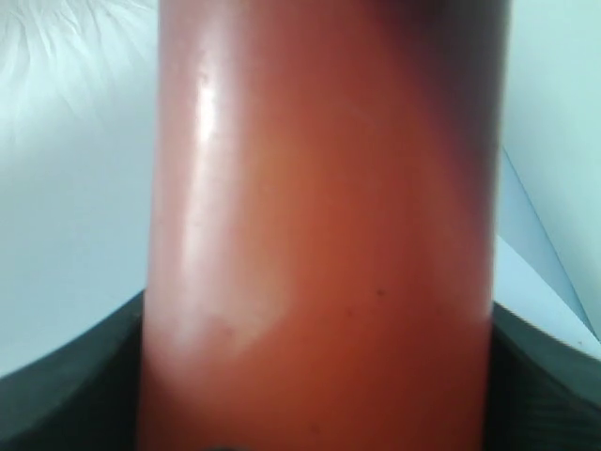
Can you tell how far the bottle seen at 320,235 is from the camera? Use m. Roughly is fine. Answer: Estimated at 0.07 m.
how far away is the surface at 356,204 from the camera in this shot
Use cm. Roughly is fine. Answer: Approximately 7 cm.
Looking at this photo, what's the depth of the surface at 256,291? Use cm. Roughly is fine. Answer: Somewhere near 7 cm.
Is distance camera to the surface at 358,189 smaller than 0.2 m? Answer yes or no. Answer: Yes.
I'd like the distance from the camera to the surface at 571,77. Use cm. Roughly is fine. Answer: It's about 33 cm away.
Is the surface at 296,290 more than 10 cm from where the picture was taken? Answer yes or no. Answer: No.
